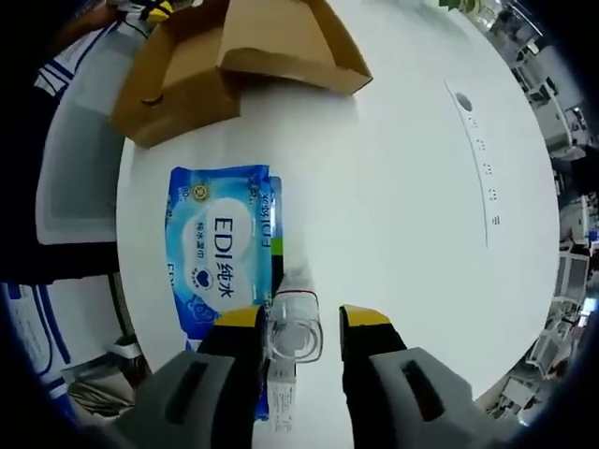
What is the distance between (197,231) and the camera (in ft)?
0.550

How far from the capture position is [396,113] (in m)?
0.210

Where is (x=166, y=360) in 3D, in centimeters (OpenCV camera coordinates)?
(-21.0, 21.9, 19.5)

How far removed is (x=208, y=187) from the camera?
17.0 centimetres

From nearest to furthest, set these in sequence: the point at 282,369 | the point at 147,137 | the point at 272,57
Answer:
the point at 272,57 < the point at 282,369 < the point at 147,137

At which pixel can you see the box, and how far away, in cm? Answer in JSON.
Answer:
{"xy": [187, 70], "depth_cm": 12.1}

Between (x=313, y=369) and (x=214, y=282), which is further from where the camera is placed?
(x=313, y=369)

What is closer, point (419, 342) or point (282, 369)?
point (282, 369)

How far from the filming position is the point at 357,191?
0.206 meters

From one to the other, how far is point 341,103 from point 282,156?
105 millimetres

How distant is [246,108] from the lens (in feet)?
0.702

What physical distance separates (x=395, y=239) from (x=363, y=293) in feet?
0.227

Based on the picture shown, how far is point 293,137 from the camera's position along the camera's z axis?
21.0cm

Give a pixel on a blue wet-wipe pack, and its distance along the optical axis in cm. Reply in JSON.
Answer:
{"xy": [221, 248], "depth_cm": 16.6}

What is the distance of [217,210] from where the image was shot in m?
0.169

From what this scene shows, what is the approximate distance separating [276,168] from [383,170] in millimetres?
121

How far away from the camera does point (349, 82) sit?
170mm

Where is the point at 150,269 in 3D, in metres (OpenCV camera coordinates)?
(-0.203, 0.066, 0.205)

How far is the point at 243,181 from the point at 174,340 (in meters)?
0.241
